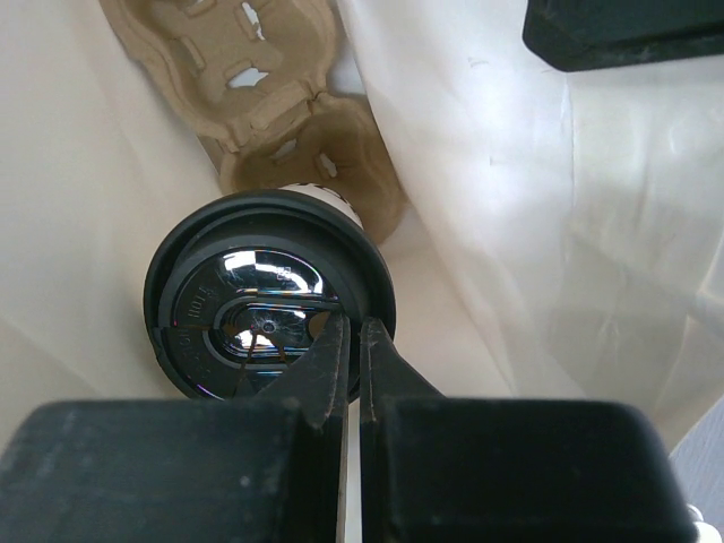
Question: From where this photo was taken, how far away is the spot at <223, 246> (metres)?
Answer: 0.136 metres

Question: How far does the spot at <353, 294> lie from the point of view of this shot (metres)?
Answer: 0.139 metres

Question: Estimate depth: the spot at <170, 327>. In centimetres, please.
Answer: 14.8 centimetres

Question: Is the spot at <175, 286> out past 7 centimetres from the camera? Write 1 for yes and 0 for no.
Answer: 1

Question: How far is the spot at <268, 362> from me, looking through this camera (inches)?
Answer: 5.9 inches

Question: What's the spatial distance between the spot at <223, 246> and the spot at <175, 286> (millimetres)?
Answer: 22 millimetres

